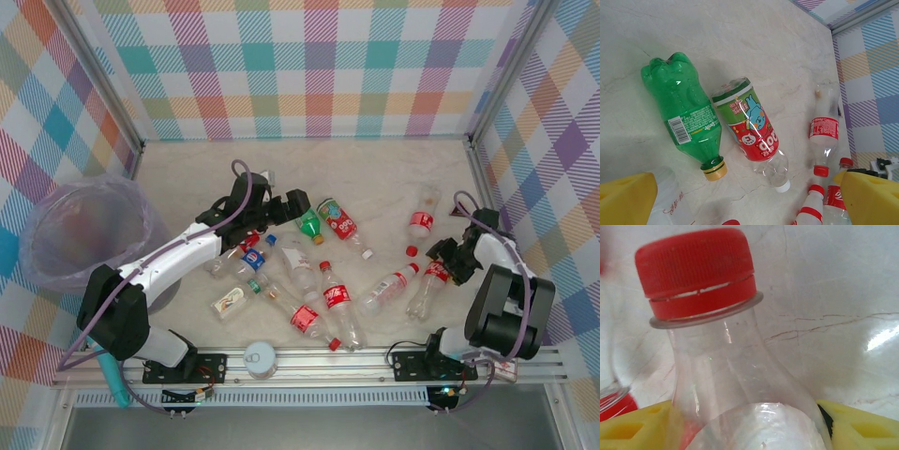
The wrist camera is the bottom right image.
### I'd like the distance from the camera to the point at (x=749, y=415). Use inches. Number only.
2.7

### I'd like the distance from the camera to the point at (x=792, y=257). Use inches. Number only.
3.4

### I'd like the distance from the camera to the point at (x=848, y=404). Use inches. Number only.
4.2

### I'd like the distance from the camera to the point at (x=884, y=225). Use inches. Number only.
2.9

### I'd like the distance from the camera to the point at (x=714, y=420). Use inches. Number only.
2.7

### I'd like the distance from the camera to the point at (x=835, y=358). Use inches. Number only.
3.9

